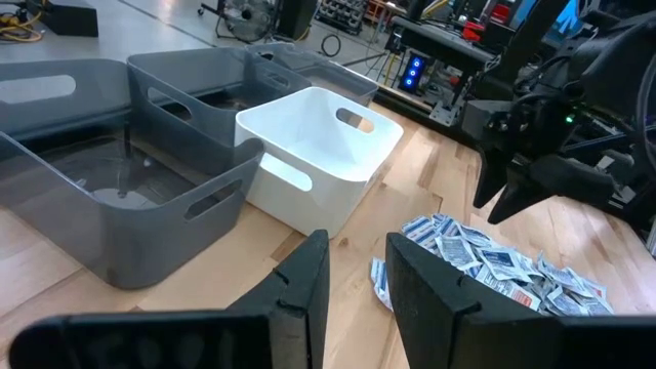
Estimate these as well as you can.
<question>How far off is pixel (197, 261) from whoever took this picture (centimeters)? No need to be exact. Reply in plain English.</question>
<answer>From the viewpoint of this photo, pixel (197, 261) is 27cm away.</answer>
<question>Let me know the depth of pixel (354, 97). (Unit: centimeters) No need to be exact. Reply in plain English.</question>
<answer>The estimated depth of pixel (354, 97) from the camera is 57cm.</answer>
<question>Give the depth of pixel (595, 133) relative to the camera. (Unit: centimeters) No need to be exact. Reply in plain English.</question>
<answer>The camera is separated from pixel (595, 133) by 91cm.</answer>
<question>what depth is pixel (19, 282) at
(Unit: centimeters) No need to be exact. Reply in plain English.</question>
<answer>The estimated depth of pixel (19, 282) from the camera is 21cm.</answer>
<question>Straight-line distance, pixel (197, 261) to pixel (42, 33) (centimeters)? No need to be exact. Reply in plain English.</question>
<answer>A straight line from pixel (197, 261) to pixel (42, 33) would be 329cm long.</answer>
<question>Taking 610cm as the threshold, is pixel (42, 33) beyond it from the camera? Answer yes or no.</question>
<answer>no</answer>
